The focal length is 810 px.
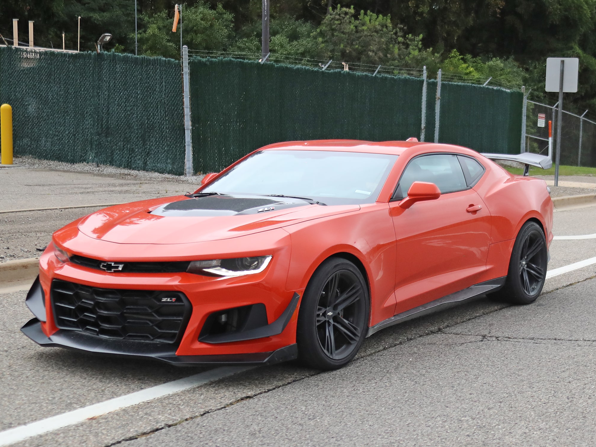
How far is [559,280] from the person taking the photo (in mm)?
7778

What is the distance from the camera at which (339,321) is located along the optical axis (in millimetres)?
4712

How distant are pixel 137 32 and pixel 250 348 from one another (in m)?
33.3

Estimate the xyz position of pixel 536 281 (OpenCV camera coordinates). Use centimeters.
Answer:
(201, 49, 681)

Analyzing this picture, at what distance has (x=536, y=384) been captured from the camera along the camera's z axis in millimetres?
4508

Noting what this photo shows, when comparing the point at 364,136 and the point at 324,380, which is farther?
the point at 364,136

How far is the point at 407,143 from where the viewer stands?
242 inches

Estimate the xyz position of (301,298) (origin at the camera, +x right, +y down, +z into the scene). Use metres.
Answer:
(0.02, 0.41, 4.43)

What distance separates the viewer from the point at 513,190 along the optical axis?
656 centimetres

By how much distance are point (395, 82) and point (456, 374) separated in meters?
16.7

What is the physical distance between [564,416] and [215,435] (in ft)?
5.65

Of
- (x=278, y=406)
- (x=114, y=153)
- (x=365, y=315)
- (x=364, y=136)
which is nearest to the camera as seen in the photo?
(x=278, y=406)

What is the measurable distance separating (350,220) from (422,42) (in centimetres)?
4176

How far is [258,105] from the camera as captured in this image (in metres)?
16.8

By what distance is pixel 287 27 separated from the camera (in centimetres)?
3478

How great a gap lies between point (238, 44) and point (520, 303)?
96.4 feet

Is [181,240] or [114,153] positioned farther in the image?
[114,153]

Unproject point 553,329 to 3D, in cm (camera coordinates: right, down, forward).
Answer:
(184, 77, 583)

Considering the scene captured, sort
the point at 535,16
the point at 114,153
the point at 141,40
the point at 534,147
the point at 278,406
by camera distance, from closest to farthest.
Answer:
the point at 278,406, the point at 114,153, the point at 534,147, the point at 141,40, the point at 535,16

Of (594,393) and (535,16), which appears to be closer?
(594,393)

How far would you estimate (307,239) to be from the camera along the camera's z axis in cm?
448

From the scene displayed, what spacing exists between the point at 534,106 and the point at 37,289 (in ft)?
107

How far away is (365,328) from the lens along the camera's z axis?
16.1 feet
